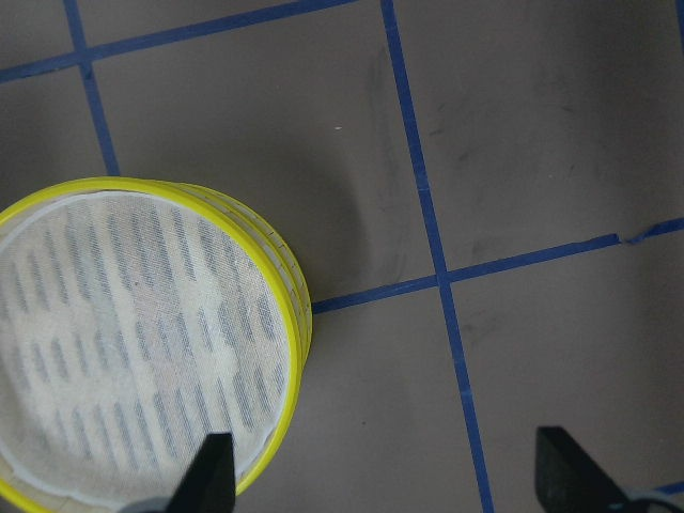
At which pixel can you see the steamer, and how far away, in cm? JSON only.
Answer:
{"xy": [289, 311], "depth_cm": 29.2}

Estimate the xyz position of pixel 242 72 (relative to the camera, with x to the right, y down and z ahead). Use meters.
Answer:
(-0.084, -0.143, 0.390)

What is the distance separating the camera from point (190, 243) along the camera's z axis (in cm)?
31.8

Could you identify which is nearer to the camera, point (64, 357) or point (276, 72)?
point (64, 357)

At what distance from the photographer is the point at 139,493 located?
33.2 centimetres

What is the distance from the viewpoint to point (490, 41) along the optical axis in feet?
1.293

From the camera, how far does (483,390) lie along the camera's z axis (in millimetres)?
429

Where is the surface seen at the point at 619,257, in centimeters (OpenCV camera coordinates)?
(23.0, 0.3, 41.9)

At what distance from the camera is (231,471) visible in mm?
141

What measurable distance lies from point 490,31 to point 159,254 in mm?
304

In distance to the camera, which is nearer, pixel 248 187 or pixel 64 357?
pixel 64 357

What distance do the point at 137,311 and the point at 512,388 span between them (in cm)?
31.1

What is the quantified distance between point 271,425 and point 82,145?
0.265m

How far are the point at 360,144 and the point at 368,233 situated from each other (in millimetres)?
72

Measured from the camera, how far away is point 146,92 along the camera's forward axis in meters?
0.390

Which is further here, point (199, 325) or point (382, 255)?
point (382, 255)

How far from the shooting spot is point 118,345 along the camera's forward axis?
327 mm

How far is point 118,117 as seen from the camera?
39.1 cm
